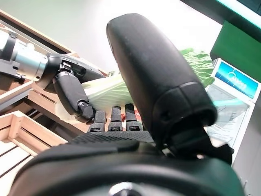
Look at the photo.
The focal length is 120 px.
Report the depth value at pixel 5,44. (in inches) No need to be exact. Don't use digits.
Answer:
seven inches
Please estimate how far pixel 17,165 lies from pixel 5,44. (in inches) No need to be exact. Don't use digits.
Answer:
twenty-one inches
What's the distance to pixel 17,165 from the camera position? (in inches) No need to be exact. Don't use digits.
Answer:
nineteen inches
